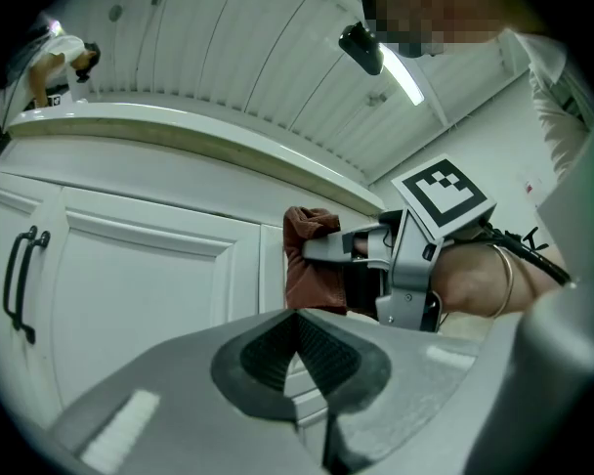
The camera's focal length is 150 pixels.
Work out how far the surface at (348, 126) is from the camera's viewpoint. The depth is 1.90 m.
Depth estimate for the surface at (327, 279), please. I'd say 0.16 m.
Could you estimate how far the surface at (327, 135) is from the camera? Depth: 2.07 m.
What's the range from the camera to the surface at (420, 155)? The depth is 2.01 m.
